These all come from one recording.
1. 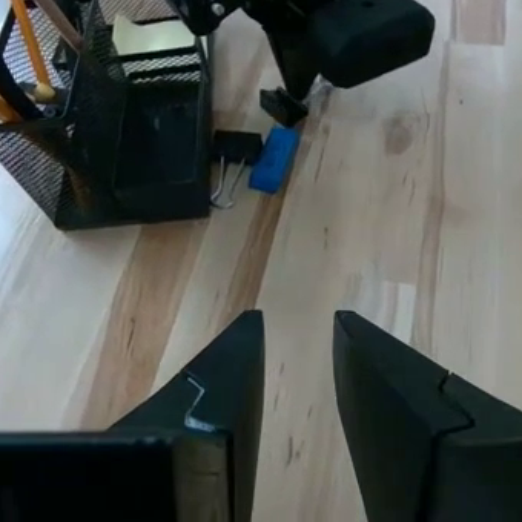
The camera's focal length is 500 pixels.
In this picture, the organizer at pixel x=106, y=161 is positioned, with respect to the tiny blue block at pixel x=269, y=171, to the left.
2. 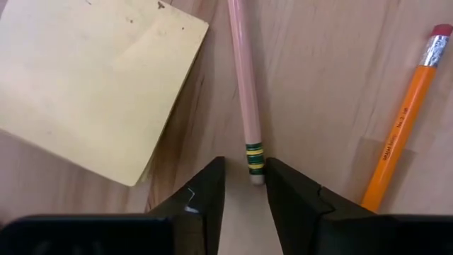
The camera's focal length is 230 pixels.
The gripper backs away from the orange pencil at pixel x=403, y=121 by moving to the left.
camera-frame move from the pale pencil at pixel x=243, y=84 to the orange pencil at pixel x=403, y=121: 77mm to the right, 16mm down and 4mm forward
